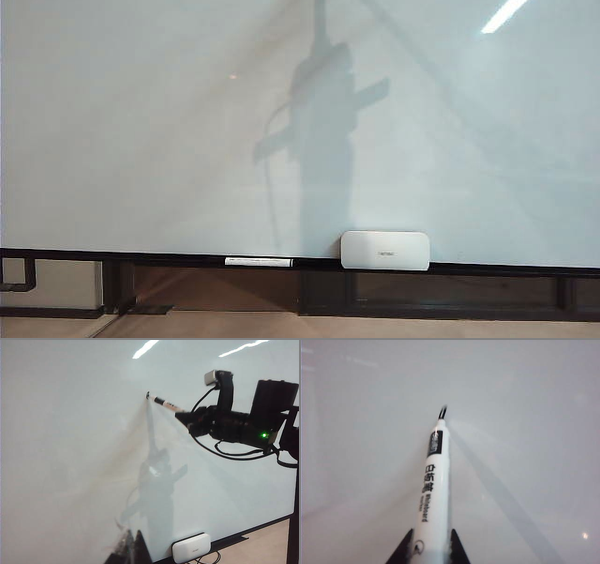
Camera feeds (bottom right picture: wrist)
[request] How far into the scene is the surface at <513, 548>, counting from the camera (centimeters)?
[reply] That's 16.6 centimeters.
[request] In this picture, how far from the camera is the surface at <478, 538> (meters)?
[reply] Its depth is about 0.176 meters.
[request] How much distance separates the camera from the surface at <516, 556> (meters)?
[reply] Around 0.166 meters.
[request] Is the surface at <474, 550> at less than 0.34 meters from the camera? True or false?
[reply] True
